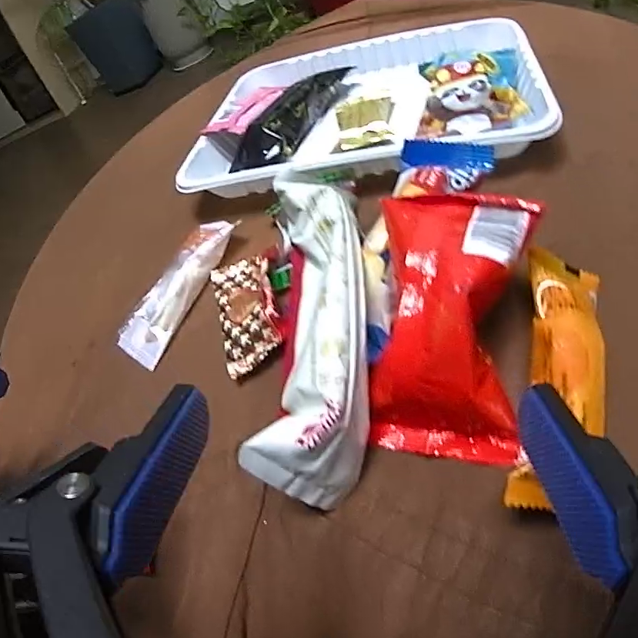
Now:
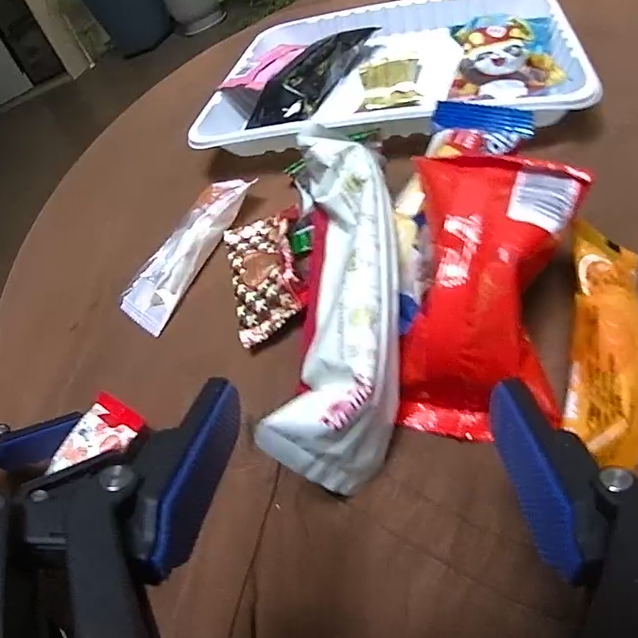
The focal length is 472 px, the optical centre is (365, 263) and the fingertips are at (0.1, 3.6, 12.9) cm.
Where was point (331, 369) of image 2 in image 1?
[306, 395]
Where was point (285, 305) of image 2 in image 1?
[267, 339]
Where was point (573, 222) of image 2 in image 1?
[528, 251]
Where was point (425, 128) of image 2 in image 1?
[395, 166]
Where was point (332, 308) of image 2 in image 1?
[307, 341]
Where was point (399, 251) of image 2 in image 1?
[366, 286]
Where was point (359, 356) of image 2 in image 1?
[329, 383]
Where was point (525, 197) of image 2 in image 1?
[478, 231]
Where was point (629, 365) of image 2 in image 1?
[582, 383]
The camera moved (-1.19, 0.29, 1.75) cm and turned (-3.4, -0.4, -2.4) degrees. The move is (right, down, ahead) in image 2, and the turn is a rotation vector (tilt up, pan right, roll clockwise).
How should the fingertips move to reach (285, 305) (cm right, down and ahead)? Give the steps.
Match in image 1: (267, 339)
Lens distortion: too large to triangulate
Depth by eye ≈ 22.3 cm
Right of the camera = (x - centre x) * depth / focal length = (285 - 365) * 22.3 / 472 = -3.8 cm
Down from the camera = (y - centre y) * depth / focal length = (305 - 263) * 22.3 / 472 = 2.0 cm
From the fingertips = (right, down, depth) - fingertips = (-3.8, 2.0, 22.3) - (0.1, 3.6, 12.9) = (-3.9, -1.6, 9.4) cm
If I closed now, would that point be between the fingertips? no
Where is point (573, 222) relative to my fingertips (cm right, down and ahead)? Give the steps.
Match in image 1: (528, 251)
Lens distortion: too large to triangulate
Depth by eye ≈ 19.0 cm
Right of the camera ≈ 9.0 cm
Down from the camera ≈ -1.8 cm
From the fingertips = (right, down, depth) - fingertips = (9.0, -1.8, 19.0) - (0.1, 3.6, 12.9) = (8.9, -5.4, 6.1) cm
If I closed now, would that point be between the fingertips? no
